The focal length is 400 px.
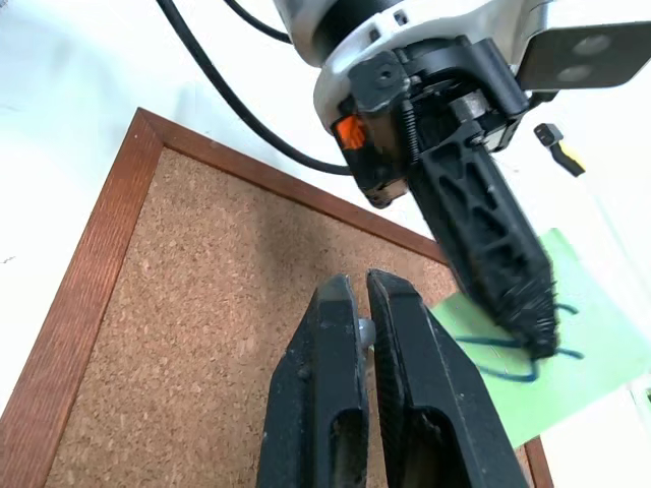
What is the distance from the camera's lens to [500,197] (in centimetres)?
11.8

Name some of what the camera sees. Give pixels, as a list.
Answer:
- tiny pale-headed pin (363, 327)

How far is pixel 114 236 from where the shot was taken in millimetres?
159

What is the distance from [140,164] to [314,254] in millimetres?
99

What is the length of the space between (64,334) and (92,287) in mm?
20

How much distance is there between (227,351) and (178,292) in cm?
3.2

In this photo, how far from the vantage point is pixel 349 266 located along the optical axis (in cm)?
23.5

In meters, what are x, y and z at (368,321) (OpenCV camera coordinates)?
(0.010, 0.017, 0.088)

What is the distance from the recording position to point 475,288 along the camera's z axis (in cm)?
12.1

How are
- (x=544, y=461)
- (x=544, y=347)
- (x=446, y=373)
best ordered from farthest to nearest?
(x=544, y=461) → (x=544, y=347) → (x=446, y=373)

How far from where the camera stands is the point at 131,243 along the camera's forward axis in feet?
0.538

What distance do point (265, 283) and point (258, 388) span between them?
0.050 meters

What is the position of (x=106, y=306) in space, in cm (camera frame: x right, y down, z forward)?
(-7.8, 2.3, 14.5)

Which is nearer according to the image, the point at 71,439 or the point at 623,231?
the point at 71,439

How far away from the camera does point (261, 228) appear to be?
0.210m

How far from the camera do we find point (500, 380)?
0.392 feet

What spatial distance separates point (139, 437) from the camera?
0.436 feet

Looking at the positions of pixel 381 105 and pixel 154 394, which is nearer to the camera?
pixel 381 105
